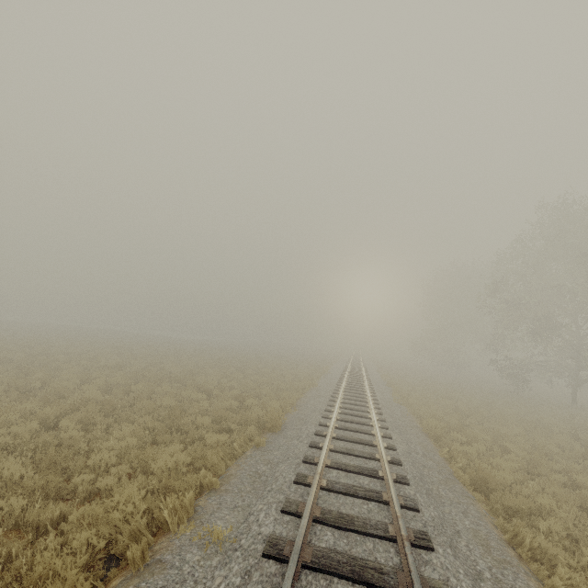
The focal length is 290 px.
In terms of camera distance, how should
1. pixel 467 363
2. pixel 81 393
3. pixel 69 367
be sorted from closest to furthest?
pixel 81 393 → pixel 69 367 → pixel 467 363

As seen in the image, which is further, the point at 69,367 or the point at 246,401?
the point at 69,367

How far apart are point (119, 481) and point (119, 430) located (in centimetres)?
245

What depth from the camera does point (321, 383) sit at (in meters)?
20.7

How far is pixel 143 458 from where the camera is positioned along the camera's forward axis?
6934 mm

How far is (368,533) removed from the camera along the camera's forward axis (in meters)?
4.79

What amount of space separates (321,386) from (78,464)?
14.8 metres

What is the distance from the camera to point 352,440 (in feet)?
29.8

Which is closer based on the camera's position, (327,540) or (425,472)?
(327,540)

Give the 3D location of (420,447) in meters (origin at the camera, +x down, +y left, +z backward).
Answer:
(5.13, -4.21, -9.80)

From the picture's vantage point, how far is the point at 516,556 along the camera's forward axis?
5.21 m

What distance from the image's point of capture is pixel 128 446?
7.91 meters

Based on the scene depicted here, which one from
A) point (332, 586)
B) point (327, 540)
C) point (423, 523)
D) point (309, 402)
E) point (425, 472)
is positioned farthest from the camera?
point (309, 402)

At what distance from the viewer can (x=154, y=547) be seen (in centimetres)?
444

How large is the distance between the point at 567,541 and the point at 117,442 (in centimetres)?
1064

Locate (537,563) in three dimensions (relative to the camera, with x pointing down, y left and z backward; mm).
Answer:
(4640, -4197, -5059)

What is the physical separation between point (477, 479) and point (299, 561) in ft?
20.9

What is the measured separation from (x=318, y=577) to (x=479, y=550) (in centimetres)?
311

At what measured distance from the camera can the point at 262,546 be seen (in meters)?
4.29

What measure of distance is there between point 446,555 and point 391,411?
417 inches

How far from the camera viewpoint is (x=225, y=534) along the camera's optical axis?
462cm

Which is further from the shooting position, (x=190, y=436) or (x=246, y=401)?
(x=246, y=401)
